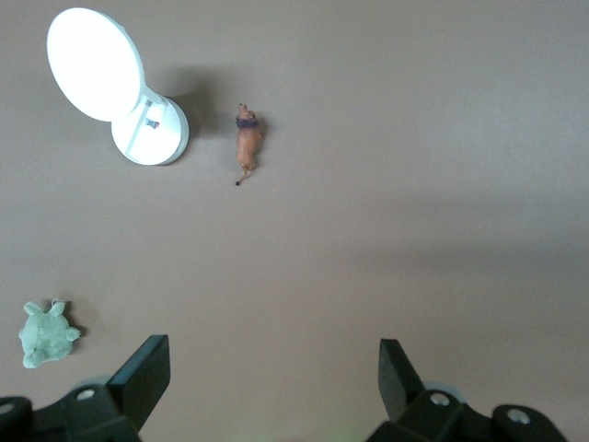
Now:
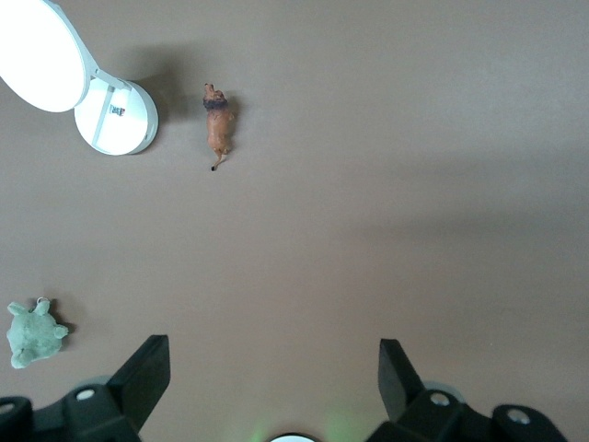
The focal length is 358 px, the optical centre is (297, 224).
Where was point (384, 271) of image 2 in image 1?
[394, 291]
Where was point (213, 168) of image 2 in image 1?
[237, 183]
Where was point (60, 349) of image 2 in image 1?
[70, 352]
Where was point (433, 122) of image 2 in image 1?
[448, 153]
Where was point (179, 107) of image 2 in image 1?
[209, 123]
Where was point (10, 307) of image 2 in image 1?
[26, 306]
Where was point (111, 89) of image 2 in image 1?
[148, 104]
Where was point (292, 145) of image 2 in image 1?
[314, 166]
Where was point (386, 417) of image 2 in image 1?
on the gripper
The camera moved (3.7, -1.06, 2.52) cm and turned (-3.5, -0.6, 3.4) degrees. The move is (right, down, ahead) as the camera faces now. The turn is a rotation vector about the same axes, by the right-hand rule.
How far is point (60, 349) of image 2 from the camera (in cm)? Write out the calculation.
Same point in image 1: (70, 352)
Lens distortion: small
With the camera's turn undone = (70, 352) rotated by (3.5, 0.6, -3.4) degrees = (87, 340)
Parallax in x = 87 - 60 = 27 px
Pixels from centre = 87 - 297 = -210 px
Depth = (focal length · move right - pixels from centre · move ahead) / parallax = (358 · 3.7 - (-210) · 2.52) / 27 = (1324.6 - (-529.2)) / 27 = 1853.8 / 27 = 68.7 cm
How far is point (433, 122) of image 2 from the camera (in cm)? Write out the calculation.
Same point in image 1: (448, 153)
Lens distortion: small
With the camera's turn undone = (448, 153) rotated by (3.5, 0.6, -3.4) degrees = (450, 120)
Parallax in x = 450 - 433 = 17 px
Pixels from centre = 450 - 297 = 153 px
Depth = (focal length · move right - pixels from centre · move ahead) / parallax = (358 · 3.7 - 153 · 2.52) / 17 = (1324.6 - 385.56) / 17 = 939.04 / 17 = 55.2 cm
